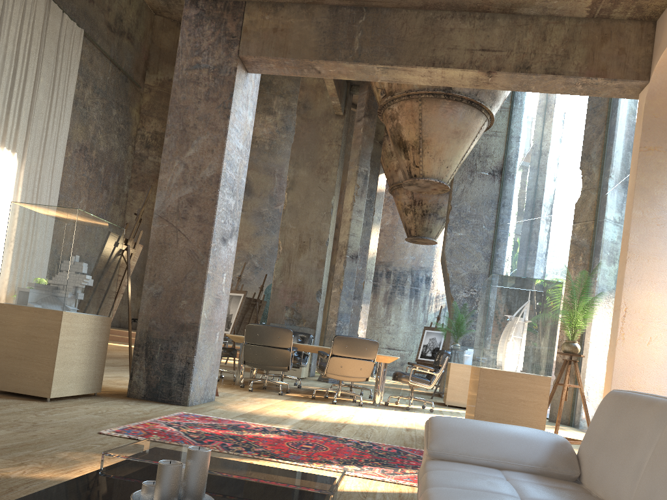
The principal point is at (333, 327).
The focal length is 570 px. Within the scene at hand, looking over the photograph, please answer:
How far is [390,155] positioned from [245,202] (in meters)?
6.90

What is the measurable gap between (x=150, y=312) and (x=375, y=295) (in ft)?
44.6

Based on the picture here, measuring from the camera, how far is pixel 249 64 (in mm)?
5515

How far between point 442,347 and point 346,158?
29.6 feet

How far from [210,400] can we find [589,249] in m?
6.37

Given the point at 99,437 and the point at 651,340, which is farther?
the point at 651,340

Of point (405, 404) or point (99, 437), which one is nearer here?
point (99, 437)

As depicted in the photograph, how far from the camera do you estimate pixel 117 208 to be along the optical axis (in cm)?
1960

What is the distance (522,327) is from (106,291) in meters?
37.2

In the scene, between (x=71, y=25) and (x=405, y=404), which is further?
(x=71, y=25)

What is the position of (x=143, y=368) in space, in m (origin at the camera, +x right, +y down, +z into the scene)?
(-1.78, 0.39, 5.36)

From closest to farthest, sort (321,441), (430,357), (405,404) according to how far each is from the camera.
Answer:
(321,441) → (405,404) → (430,357)

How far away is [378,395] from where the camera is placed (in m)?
7.82

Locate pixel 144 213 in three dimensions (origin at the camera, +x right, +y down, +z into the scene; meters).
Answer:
(-6.72, -4.07, 20.41)

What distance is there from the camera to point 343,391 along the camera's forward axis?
7.59m

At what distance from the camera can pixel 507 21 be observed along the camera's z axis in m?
5.05

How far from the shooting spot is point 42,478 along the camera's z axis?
97.5 inches

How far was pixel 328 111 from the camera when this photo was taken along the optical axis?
12413 mm

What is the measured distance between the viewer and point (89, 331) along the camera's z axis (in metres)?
4.91

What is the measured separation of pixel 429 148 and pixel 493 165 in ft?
8.58

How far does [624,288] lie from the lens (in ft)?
15.9

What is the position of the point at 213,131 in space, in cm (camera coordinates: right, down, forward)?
(-112, -185, 538)

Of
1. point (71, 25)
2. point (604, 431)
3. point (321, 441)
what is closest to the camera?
point (604, 431)
